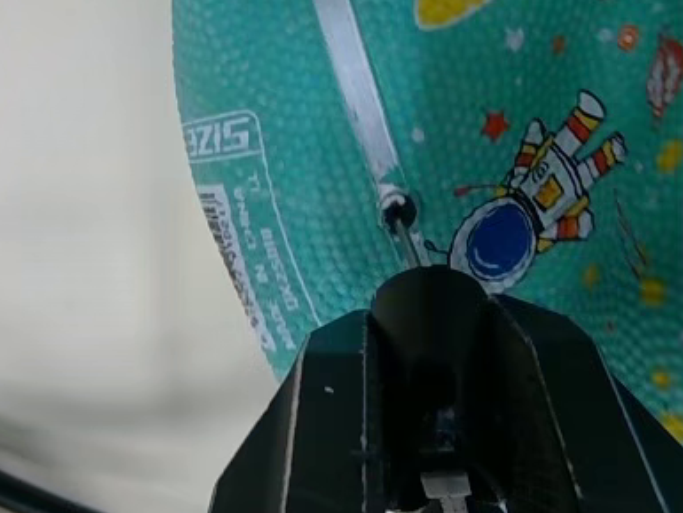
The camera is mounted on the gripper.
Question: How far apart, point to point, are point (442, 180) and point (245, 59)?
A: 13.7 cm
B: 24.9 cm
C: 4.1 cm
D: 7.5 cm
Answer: C

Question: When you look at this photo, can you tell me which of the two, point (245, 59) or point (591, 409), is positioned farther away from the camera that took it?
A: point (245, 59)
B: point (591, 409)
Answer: A

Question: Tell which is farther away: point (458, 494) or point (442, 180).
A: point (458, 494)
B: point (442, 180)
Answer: B

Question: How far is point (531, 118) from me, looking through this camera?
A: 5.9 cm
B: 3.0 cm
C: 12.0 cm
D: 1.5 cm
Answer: C

